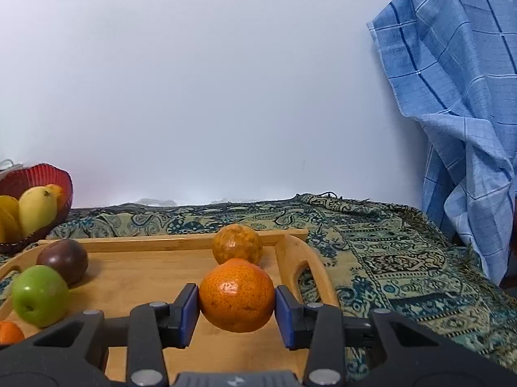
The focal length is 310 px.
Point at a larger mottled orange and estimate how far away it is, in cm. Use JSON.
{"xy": [237, 292], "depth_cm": 12.4}
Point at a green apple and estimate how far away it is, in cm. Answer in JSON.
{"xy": [39, 292], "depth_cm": 22.7}
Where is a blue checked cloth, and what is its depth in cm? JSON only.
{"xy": [473, 60], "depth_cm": 36.6}
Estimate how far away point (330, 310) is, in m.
0.095
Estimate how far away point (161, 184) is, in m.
0.662
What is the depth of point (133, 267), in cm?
34.1
